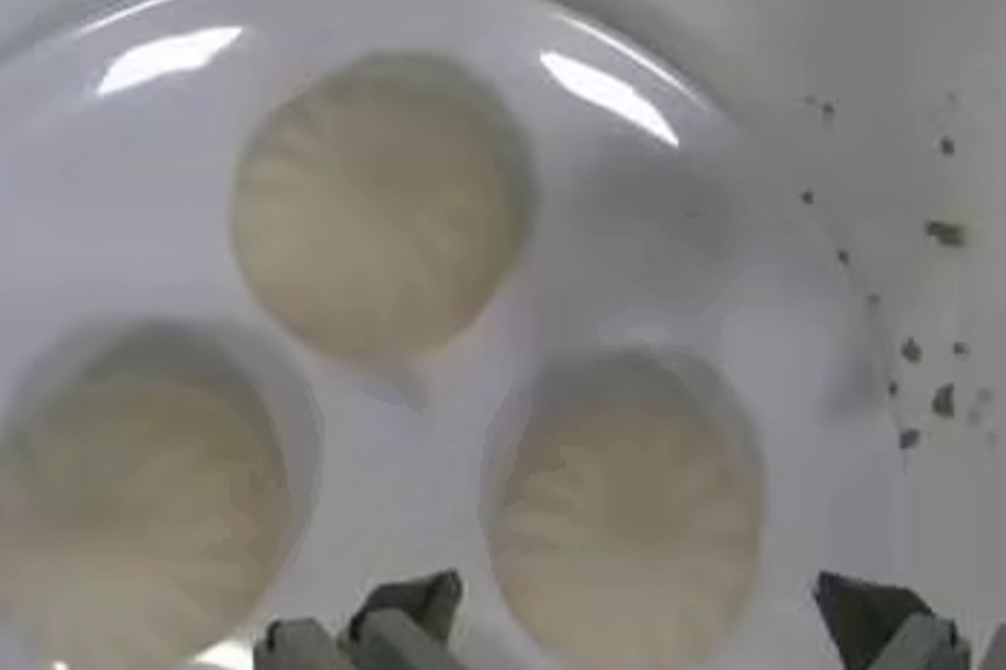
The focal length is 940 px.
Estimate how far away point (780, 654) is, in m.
0.295
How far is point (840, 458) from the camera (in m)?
0.292
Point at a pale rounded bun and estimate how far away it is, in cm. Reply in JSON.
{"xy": [372, 217], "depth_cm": 26.0}
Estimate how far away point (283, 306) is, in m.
0.265
